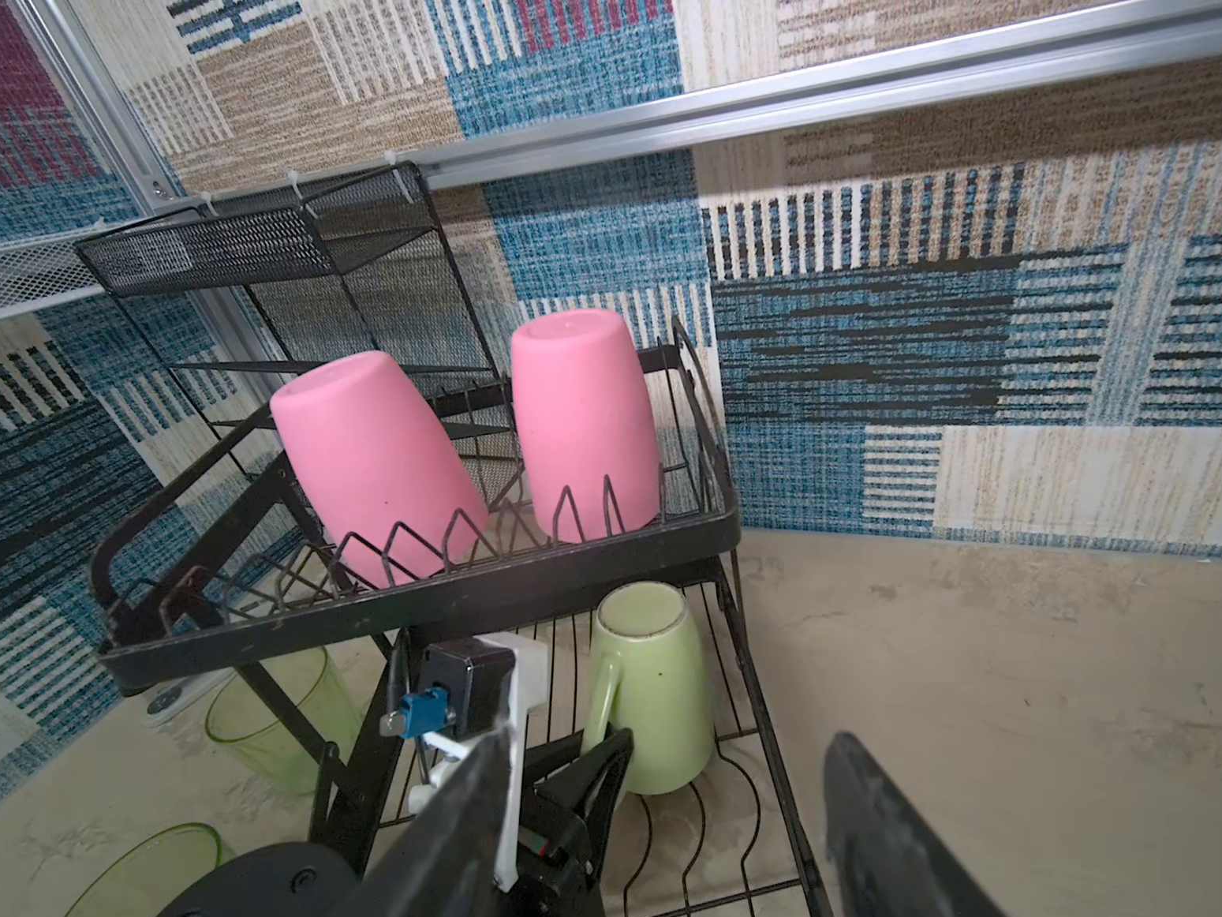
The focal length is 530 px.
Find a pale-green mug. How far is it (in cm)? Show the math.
Location: (648, 695)
Endpoints: (591, 688), (708, 688)
Span in pixels = 708 - 591 = 117 px
Physical span ~ 7.6 cm
Depth = focal length * physical span / span in pixels = 530 * 7.6 / 117 = 34.4 cm
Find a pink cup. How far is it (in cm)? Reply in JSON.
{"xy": [374, 458], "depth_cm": 26.2}
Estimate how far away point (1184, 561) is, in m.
0.462
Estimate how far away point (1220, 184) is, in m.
0.359
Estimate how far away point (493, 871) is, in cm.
8.1
